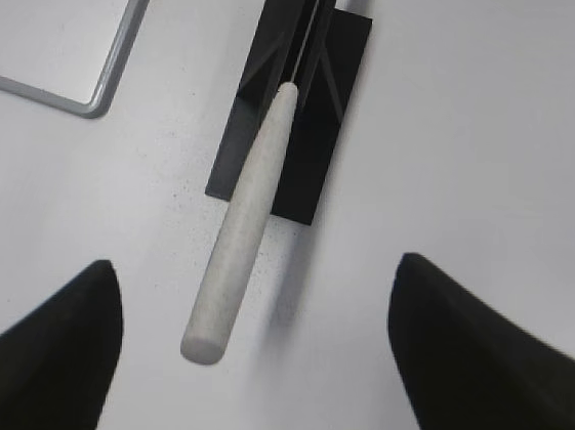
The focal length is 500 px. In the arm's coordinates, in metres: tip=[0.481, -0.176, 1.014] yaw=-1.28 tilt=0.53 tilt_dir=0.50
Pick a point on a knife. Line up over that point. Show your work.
Knife: at (237, 230)
Spot straight below the gripper: (292, 259)
Offset right in the image ≈ -0.017 m
Offset up in the image ≈ 0.018 m
Image right, in the arm's axes = (cos(yaw), sin(yaw)) = (cos(-1.28), sin(-1.28)) = (0.287, -0.958)
Image up, in the arm's axes = (-sin(yaw), cos(yaw)) = (0.958, 0.287)
Move = offset right * image right + offset up * image up = -0.017 * (0.287, -0.958) + 0.018 * (0.958, 0.287) = (0.012, 0.021) m
New position = tip + move = (0.481, -0.176) + (0.012, 0.021) = (0.493, -0.155) m
Length of the move = sqrt(0.012^2 + 0.021^2) = 0.024 m
Lined up before the move (within 0.02 m)? 0.024 >= 0.02, so no
